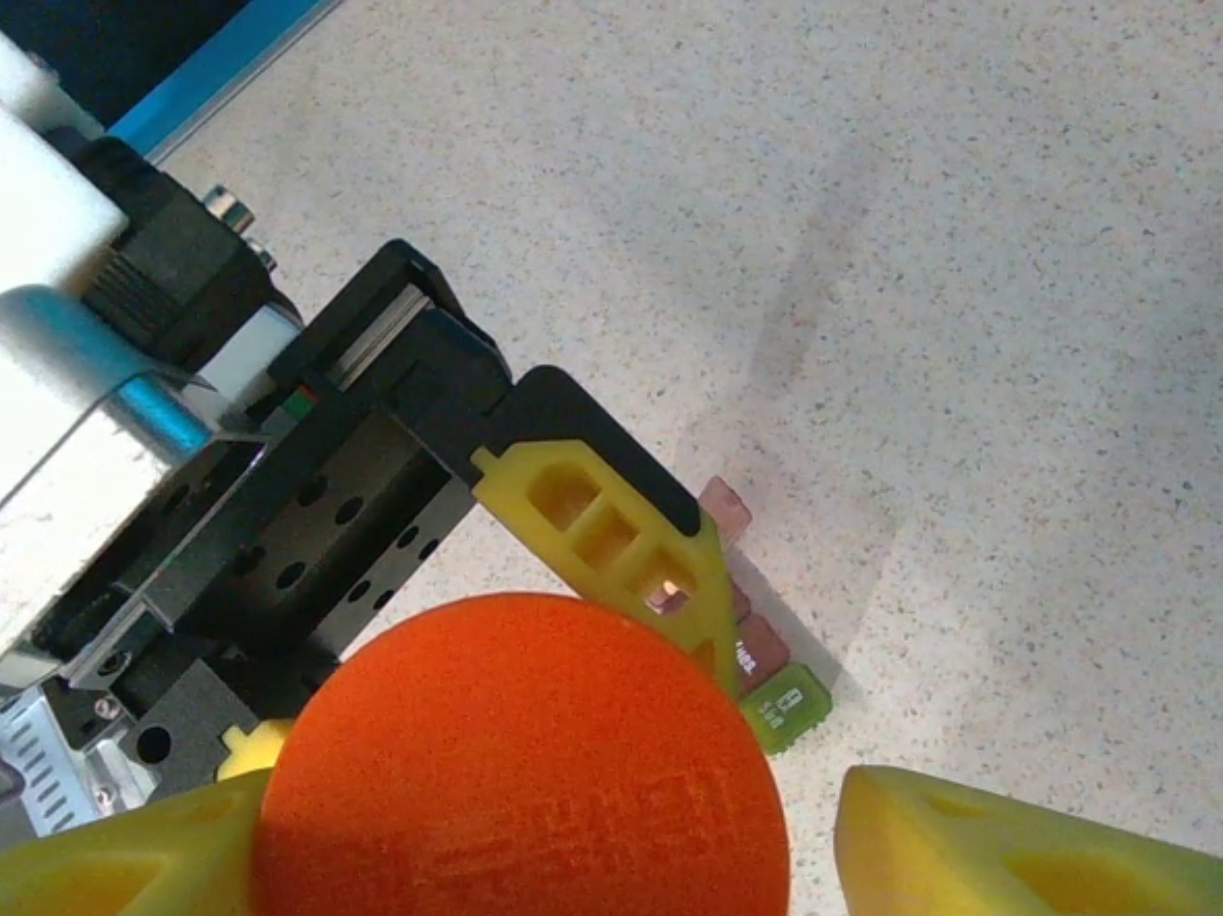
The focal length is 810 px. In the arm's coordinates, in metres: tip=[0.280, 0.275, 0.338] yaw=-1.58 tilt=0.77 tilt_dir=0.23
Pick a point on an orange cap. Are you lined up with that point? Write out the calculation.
Orange cap: pixel (521, 803)
Spot straight below the gripper: (574, 807)
Gap right in the picture: about 0.000 m
Gap up in the picture: about 0.002 m
Picture right, in the arm's axes = (cos(yaw), sin(yaw)) = (cos(-1.58), sin(-1.58)) = (-0.009, -1.000)
Picture up, in the arm's axes = (-sin(yaw), cos(yaw)) = (1.000, -0.009)
Move = gap right * picture right + gap up * picture up = 0.000 * (-0.009, -1.000) + 0.002 * (1.000, -0.009) = (0.002, 0.000) m
Goal = tip + move = (0.280, 0.275) + (0.002, 0.000) = (0.282, 0.275) m
Distance to move = sqrt(0.002^2 + 0.000^2) = 0.002 m
Lined up (within 0.02 m)? 0.002 < 0.02, so yes
